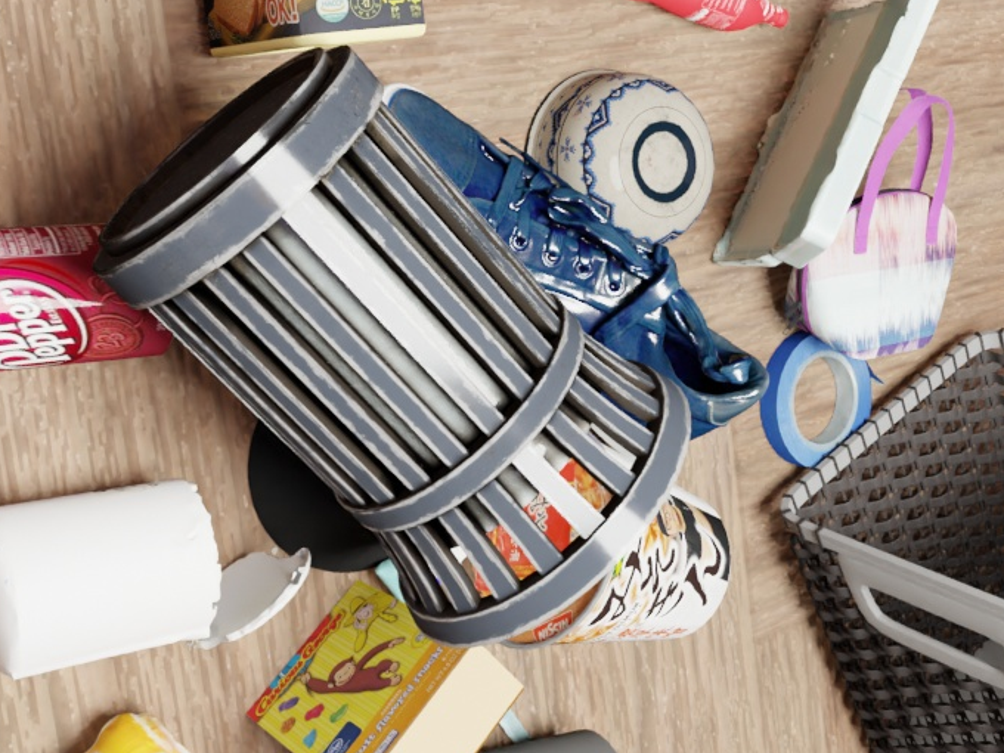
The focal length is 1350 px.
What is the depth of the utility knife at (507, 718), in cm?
76.3
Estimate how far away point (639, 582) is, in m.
0.709
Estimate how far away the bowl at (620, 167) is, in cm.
79.9
